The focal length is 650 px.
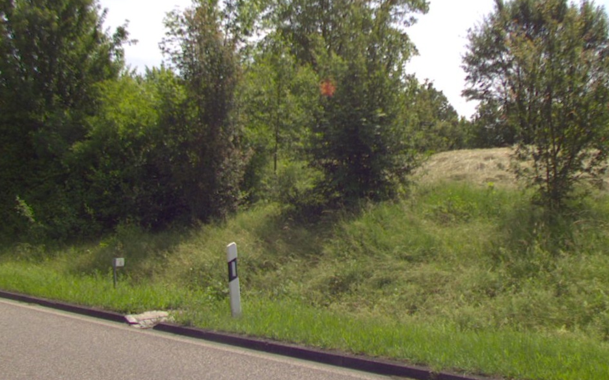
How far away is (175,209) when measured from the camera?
18.4 meters

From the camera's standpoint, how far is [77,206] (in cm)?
1834

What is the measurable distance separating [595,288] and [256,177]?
35.5 ft

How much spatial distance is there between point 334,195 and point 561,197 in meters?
4.58

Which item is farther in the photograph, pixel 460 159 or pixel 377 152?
pixel 460 159

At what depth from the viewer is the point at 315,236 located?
11.7 metres

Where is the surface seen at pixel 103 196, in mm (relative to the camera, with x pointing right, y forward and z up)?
(-5615, 18004, -171)

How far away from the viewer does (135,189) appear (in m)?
16.7

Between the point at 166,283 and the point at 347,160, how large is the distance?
4.40 m

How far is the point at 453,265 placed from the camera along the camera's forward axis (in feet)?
31.3

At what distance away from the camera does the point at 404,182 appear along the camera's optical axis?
14752mm

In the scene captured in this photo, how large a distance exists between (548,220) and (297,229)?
15.3ft

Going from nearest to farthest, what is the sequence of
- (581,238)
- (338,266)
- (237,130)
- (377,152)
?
(581,238) < (338,266) < (377,152) < (237,130)

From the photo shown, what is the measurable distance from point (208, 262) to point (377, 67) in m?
5.56

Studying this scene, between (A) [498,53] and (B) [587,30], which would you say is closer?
(B) [587,30]

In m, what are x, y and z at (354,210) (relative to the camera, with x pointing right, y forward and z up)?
(0.93, 12.29, -0.38)

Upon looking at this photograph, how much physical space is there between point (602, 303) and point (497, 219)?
3.47m

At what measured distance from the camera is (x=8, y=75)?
809 inches

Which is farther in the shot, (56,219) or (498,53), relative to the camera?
(498,53)

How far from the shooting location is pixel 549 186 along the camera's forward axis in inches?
434

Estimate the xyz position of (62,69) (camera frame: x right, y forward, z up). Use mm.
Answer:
(-7618, 20303, 3689)

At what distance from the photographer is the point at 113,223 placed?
60.6 ft

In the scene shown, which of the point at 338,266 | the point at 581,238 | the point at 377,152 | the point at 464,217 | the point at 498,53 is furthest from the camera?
the point at 498,53
